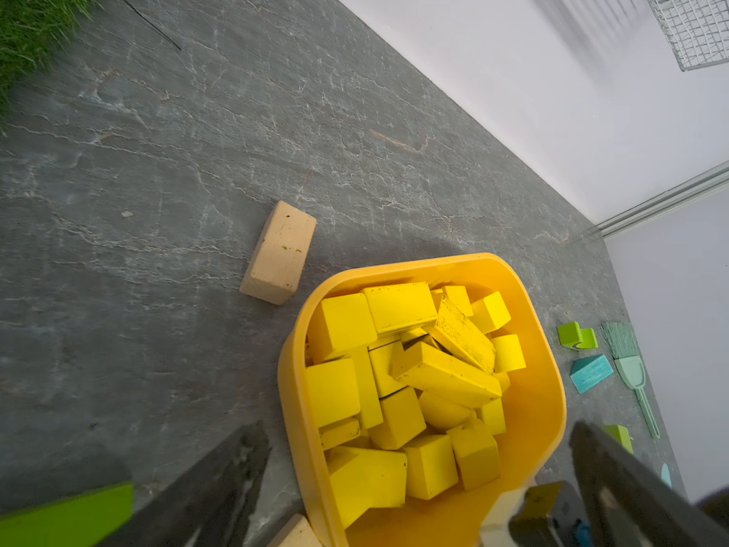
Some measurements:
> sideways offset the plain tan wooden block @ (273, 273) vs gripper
9 cm left
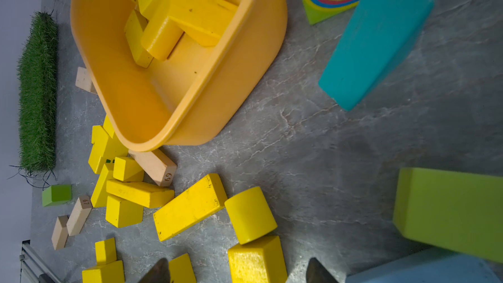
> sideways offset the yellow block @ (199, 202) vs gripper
3 cm left
